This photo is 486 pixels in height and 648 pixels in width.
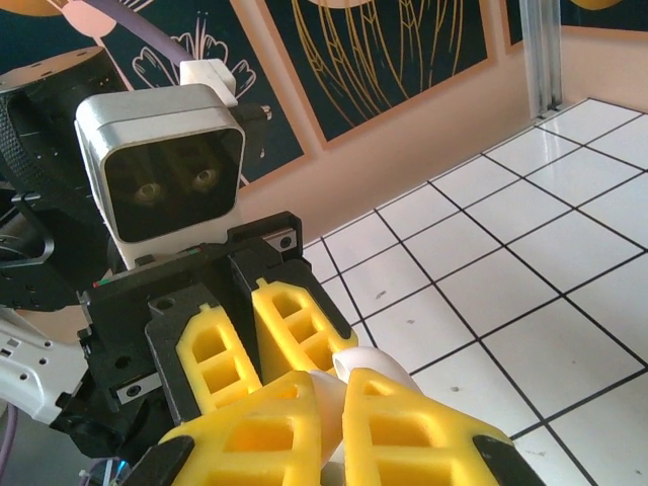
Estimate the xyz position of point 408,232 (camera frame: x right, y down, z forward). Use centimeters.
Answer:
(12.5, -2.2, 59.1)

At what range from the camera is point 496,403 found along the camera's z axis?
36.5cm

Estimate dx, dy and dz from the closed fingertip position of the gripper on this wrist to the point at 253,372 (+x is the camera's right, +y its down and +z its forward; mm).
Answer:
(-24, 5, 32)

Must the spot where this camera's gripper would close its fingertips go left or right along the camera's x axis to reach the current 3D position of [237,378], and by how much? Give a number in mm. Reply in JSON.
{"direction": "left", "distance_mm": 30}

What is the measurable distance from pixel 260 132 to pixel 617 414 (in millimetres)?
363

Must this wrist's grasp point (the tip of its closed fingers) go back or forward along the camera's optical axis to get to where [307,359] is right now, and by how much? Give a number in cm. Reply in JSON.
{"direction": "forward", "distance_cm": 3.9}

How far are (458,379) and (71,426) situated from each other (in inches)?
14.69

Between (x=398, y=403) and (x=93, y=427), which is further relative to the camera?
(x=93, y=427)

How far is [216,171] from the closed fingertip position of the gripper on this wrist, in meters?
0.076

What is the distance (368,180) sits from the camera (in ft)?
2.365

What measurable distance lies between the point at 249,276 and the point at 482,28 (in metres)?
0.678

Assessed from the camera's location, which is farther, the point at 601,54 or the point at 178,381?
the point at 601,54

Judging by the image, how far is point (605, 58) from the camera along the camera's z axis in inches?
23.38

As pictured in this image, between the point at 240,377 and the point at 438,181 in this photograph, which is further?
the point at 438,181

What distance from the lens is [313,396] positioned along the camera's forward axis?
7.8cm

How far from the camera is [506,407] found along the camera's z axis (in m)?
0.359

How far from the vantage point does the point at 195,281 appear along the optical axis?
153 millimetres

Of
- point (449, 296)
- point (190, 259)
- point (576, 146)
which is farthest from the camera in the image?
point (576, 146)

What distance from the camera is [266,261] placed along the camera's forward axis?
157 mm

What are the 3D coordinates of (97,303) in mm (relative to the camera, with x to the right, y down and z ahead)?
(-77, 19, 136)

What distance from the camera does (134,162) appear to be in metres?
0.105

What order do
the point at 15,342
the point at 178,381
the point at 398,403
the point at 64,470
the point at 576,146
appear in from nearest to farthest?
the point at 398,403, the point at 178,381, the point at 15,342, the point at 64,470, the point at 576,146

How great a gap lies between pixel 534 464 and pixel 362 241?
36.7cm

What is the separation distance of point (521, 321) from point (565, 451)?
131mm

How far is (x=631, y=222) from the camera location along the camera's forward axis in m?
0.449

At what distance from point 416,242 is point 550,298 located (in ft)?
0.633

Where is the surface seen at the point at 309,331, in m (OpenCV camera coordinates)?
(-0.005, 0.030, 0.143)
